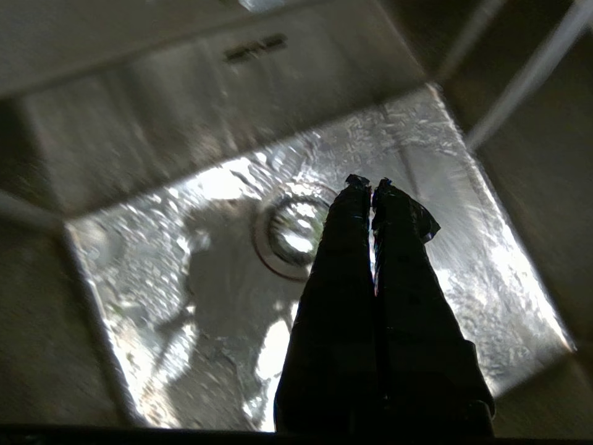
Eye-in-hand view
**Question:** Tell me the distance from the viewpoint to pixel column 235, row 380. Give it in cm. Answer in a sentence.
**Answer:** Pixel column 235, row 380 sits 43.9 centimeters from the camera.

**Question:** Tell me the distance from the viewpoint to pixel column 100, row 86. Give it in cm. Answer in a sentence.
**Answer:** Pixel column 100, row 86 sits 28.9 centimeters from the camera.

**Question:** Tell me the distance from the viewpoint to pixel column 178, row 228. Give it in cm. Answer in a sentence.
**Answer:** Pixel column 178, row 228 sits 47.0 centimeters from the camera.

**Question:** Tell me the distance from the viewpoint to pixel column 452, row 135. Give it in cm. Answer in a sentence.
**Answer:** Pixel column 452, row 135 sits 48.7 centimeters from the camera.

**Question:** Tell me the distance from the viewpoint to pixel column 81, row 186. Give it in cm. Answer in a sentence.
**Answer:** Pixel column 81, row 186 sits 40.1 centimeters from the camera.

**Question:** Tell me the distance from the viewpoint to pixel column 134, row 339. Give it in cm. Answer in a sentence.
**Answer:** Pixel column 134, row 339 sits 44.4 centimeters from the camera.

